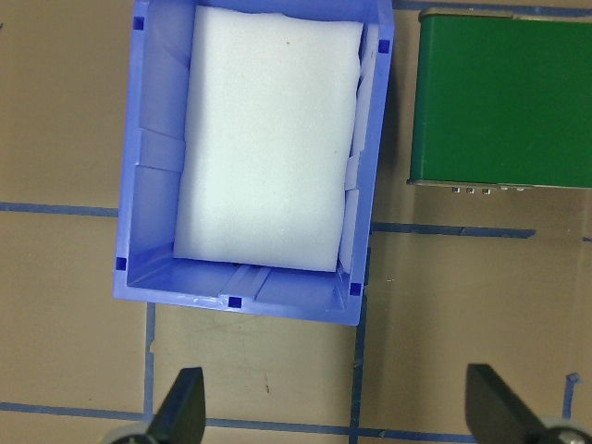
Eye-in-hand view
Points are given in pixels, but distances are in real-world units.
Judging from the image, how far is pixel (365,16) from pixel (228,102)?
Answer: approximately 15.8 cm
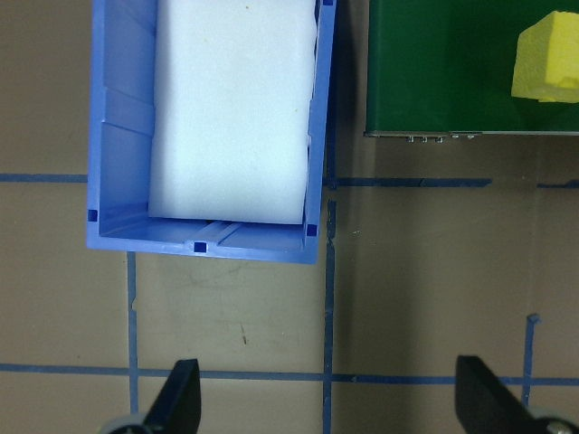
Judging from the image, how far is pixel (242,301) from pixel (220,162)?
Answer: approximately 16.9 cm
